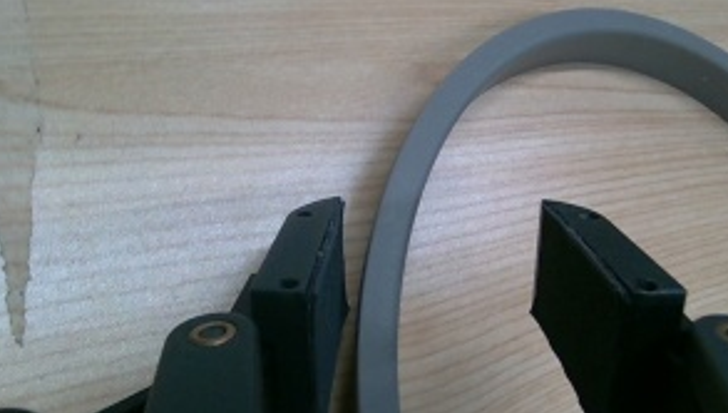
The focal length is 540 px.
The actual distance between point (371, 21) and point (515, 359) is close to 9.1 cm.
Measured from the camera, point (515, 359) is 12.2 cm away.
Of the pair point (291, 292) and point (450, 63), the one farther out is point (450, 63).
